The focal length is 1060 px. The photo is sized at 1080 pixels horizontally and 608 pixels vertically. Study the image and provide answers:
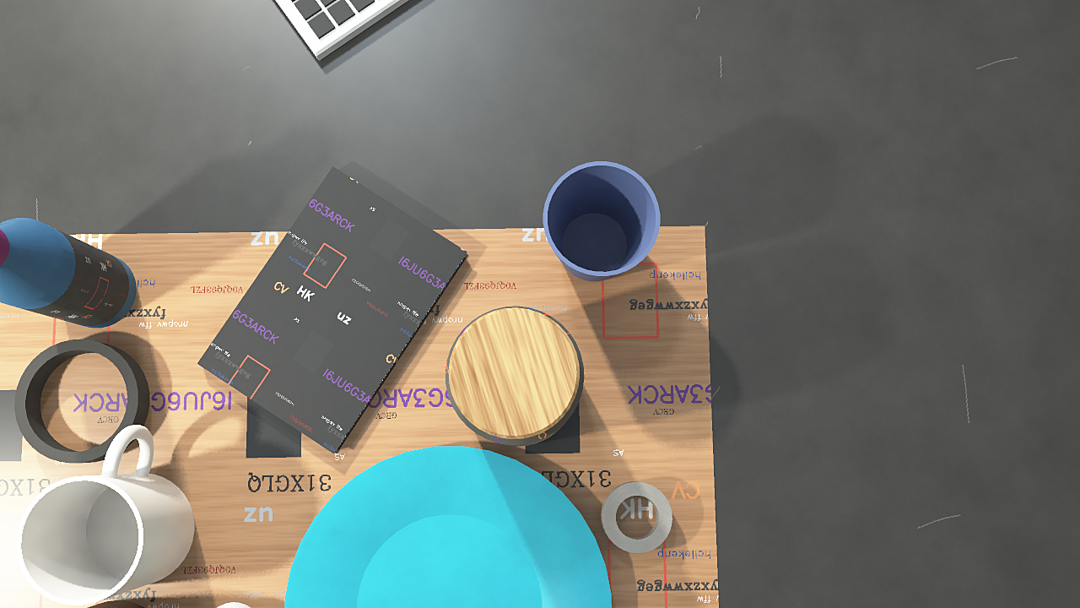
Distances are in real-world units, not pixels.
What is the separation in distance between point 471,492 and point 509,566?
0.203ft

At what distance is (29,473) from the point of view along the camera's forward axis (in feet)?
2.64

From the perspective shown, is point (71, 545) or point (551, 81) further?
point (551, 81)

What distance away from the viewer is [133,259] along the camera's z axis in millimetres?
829

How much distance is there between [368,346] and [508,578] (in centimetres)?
20.4

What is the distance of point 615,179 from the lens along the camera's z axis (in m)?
0.76

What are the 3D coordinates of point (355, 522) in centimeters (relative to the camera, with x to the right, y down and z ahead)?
(-13.8, 16.3, 79.0)

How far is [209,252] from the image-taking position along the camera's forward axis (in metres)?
0.83

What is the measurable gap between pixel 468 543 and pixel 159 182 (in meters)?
0.37

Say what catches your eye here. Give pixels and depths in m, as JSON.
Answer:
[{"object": "jar", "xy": [515, 376], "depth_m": 0.663}, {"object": "mug", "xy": [101, 529], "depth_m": 0.796}]

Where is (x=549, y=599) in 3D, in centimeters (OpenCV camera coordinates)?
(0.7, 22.0, 78.8)

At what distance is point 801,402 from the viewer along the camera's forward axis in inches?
32.11

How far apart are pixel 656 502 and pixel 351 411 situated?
238mm

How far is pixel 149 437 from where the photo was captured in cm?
76.9

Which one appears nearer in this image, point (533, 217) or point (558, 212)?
point (558, 212)

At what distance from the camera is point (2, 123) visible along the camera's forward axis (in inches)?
33.26

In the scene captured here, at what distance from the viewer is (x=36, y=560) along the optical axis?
71.2 centimetres

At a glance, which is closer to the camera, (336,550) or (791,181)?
(336,550)
